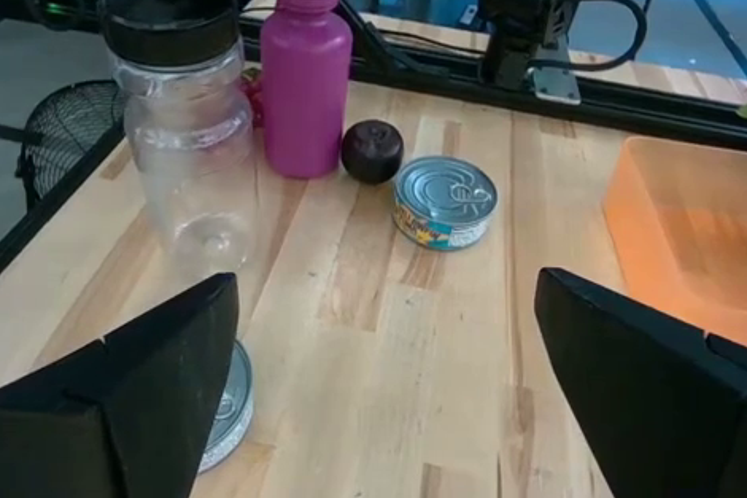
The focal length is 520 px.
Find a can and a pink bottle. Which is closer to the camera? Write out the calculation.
Can: at (445, 193), depth: about 42.6 cm
Pink bottle: at (305, 34), depth: about 38.7 cm
Depths: 38.7 < 42.6
Answer: pink bottle
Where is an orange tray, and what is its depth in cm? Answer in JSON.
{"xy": [693, 199], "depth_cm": 48.0}
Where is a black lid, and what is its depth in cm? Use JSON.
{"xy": [167, 31], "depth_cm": 24.1}
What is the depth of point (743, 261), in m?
0.44
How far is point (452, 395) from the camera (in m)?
0.33
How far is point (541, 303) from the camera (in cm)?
10.7
